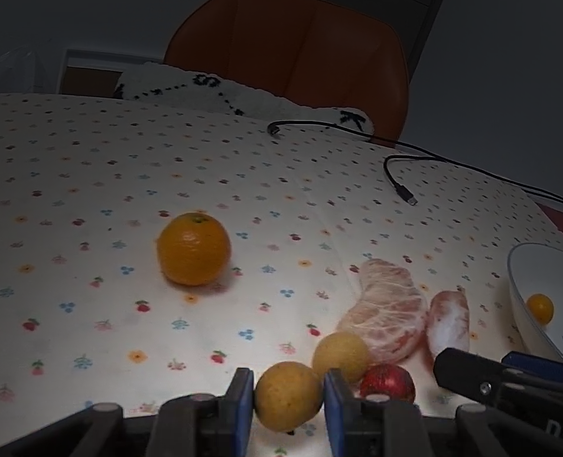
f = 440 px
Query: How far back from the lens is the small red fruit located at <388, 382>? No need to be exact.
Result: About 178 mm from the camera.
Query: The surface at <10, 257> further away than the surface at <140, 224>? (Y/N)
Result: N
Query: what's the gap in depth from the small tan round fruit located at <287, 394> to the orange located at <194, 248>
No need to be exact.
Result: 79 mm, approximately.
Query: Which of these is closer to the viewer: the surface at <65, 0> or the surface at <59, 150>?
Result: Should be the surface at <59, 150>.
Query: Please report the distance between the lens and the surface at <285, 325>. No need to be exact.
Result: It's roughly 224 mm from the lens.
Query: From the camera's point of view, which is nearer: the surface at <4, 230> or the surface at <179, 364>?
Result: The surface at <179, 364> sits closer.
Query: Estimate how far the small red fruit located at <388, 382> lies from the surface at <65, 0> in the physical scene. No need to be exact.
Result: About 1675 mm.
